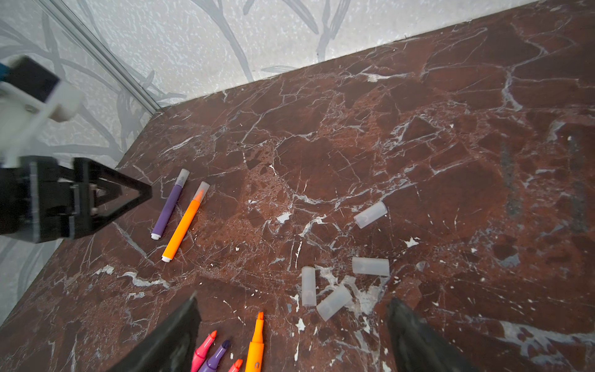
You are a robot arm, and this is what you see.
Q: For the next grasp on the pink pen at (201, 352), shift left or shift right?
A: left
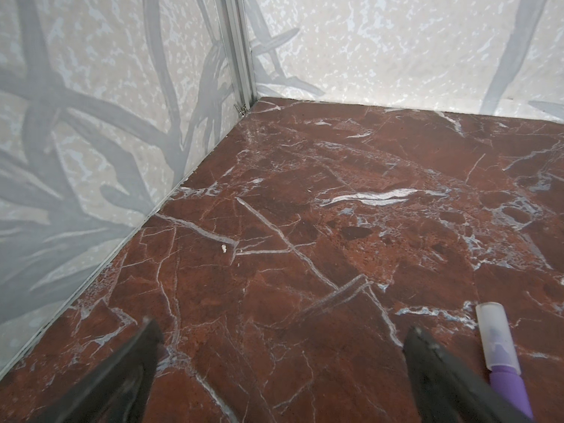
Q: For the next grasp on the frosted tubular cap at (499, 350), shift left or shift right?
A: right
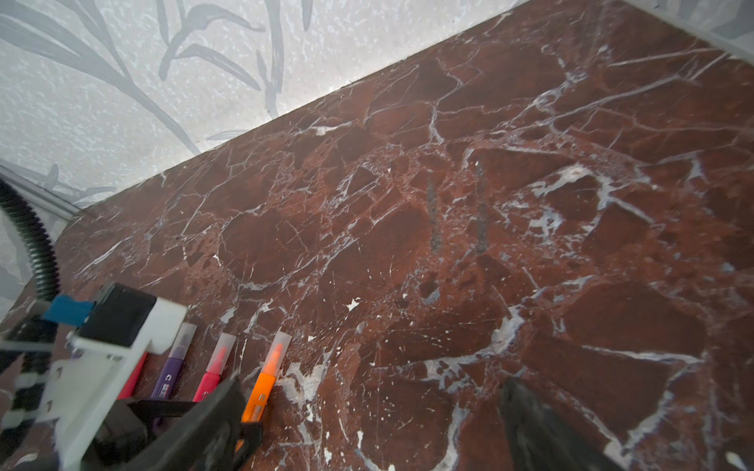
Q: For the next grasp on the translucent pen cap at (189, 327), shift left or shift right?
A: left
